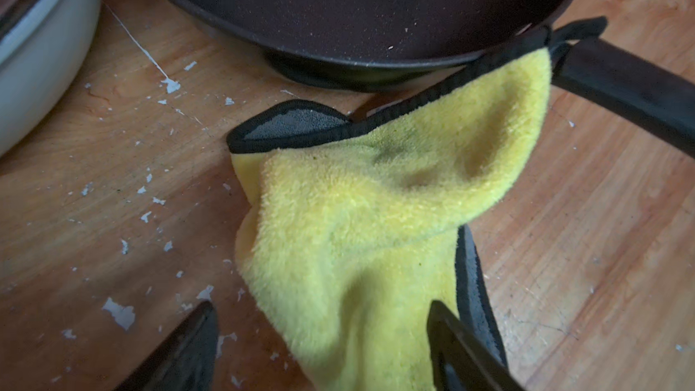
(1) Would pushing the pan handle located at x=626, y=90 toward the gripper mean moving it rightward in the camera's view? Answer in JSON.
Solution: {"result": "no"}
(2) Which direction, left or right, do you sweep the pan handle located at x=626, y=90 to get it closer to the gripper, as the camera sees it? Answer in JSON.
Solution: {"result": "left"}
